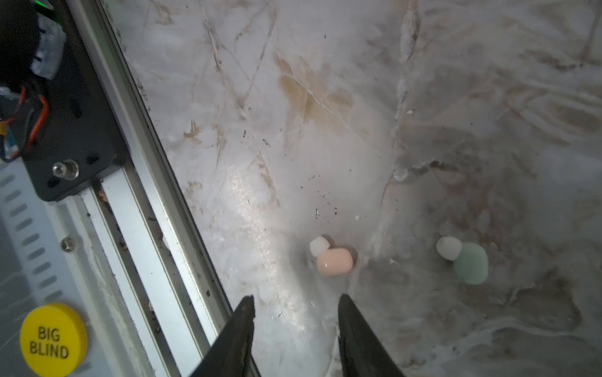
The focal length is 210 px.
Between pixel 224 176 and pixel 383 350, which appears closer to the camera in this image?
pixel 383 350

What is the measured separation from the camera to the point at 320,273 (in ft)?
0.449

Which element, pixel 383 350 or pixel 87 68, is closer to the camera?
pixel 383 350

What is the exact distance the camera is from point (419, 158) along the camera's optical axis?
0.128 m

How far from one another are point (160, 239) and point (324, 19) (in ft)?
0.589

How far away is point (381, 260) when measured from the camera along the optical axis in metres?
0.132

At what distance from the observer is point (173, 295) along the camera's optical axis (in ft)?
0.487

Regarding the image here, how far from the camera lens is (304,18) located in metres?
0.134

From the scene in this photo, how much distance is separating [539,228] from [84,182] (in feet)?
0.948

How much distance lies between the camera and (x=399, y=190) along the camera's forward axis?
13.0cm

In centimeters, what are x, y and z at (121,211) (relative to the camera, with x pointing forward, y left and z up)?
(15.2, 12.6, -1.7)

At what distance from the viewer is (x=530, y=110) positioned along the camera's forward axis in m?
0.121

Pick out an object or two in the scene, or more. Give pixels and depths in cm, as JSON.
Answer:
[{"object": "marble", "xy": [260, 97], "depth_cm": 13.9}]

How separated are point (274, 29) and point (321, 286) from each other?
0.159m

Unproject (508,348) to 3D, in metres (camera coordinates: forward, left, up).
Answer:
(0.125, -0.127, -0.090)

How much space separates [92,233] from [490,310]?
0.886 feet

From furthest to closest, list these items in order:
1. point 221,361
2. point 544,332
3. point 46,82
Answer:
point 46,82 > point 544,332 > point 221,361

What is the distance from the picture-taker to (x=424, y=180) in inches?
5.05
